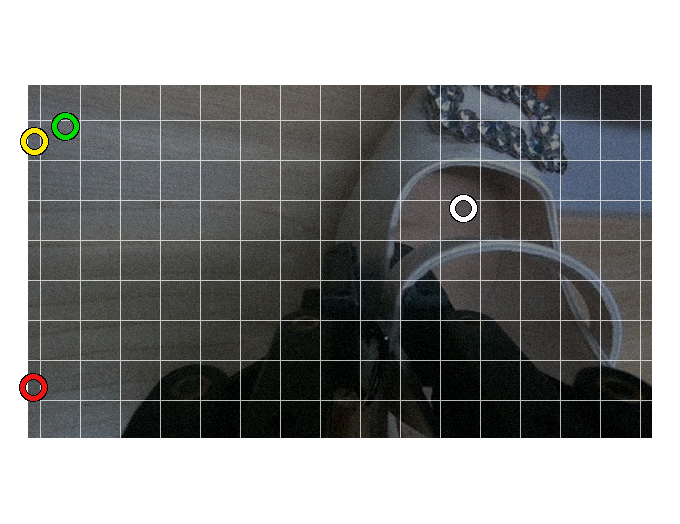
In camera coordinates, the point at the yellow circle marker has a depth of 11 cm.
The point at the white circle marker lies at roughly 16 cm from the camera.
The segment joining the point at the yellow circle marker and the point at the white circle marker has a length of 17 cm.
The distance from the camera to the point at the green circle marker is 11 cm.
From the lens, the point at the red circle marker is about 10 cm away.
